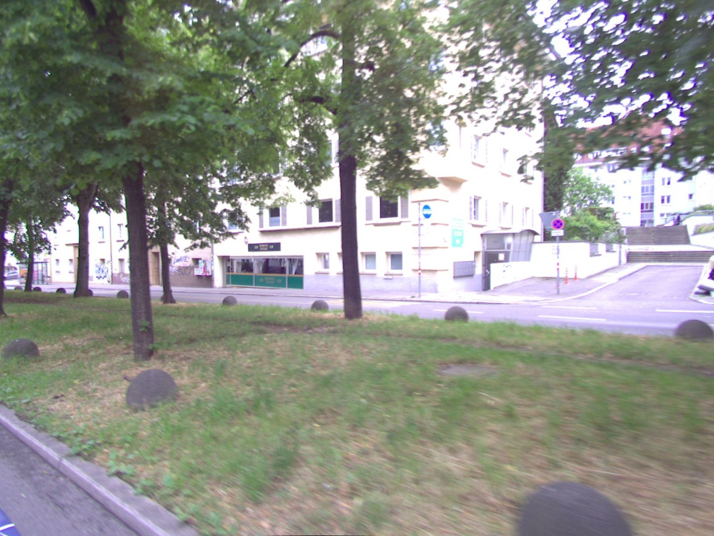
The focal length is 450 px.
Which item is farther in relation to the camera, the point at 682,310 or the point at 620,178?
the point at 620,178

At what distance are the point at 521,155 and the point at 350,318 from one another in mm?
4623

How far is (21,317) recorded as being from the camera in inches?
432

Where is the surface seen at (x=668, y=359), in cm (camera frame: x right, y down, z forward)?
(358, 102, 544)

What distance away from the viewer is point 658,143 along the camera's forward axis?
728 cm

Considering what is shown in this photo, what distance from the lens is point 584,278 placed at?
23.8m

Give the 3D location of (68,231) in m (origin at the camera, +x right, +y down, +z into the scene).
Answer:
(-30.45, -3.72, 44.77)

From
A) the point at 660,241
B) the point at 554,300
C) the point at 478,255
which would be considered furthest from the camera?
the point at 660,241

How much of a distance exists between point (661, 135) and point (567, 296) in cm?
1183

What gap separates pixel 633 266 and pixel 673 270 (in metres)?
3.20

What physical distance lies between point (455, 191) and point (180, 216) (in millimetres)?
14672

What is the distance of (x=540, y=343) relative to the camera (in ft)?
20.9

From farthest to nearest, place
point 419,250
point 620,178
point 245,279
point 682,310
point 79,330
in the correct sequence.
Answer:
1. point 620,178
2. point 245,279
3. point 419,250
4. point 682,310
5. point 79,330

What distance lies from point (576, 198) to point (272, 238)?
5547 cm

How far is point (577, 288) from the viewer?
19.9 m

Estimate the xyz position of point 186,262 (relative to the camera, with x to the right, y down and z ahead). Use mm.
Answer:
(-12425, -364, 31571)

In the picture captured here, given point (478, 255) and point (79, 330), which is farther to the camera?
point (478, 255)

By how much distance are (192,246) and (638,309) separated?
1236 centimetres

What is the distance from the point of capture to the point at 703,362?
5281mm

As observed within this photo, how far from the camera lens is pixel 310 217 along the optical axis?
79.1 ft

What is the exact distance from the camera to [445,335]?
277 inches

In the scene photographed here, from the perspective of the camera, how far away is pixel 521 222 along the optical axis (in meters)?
28.7

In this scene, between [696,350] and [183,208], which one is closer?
[696,350]
